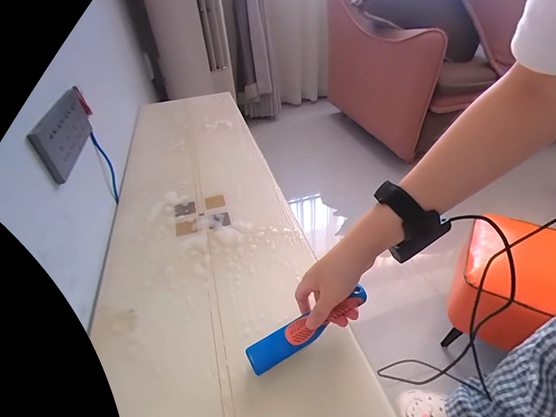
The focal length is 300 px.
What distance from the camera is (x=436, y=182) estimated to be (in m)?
0.286

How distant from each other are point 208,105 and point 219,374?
0.961 m

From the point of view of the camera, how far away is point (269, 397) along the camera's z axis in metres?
0.341

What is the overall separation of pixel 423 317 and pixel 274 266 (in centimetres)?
74.5

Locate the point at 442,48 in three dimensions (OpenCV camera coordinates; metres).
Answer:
(0.610, -0.593, 1.112)

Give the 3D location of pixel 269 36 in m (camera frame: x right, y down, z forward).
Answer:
(-0.054, -1.113, 1.942)

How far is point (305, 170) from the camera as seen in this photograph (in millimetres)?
1949

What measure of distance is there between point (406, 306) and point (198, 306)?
0.814 meters

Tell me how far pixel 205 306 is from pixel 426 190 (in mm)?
324

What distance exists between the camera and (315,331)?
352 millimetres

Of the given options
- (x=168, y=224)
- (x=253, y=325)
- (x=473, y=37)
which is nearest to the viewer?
(x=253, y=325)

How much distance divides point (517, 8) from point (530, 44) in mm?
1436

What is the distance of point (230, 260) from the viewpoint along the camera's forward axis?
49.4cm

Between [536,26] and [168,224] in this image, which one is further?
[168,224]

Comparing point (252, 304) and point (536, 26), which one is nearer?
point (536, 26)

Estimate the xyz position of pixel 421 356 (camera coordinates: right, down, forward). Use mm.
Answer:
(446, 461, 934)

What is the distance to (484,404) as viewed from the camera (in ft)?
1.958

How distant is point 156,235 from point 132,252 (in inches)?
1.97

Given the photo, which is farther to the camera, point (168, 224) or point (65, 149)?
point (168, 224)

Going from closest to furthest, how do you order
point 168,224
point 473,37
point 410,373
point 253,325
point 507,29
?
point 253,325, point 168,224, point 410,373, point 507,29, point 473,37

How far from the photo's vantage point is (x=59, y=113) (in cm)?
45.2

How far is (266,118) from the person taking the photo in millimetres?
2188

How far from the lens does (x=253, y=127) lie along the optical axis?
80.92 inches
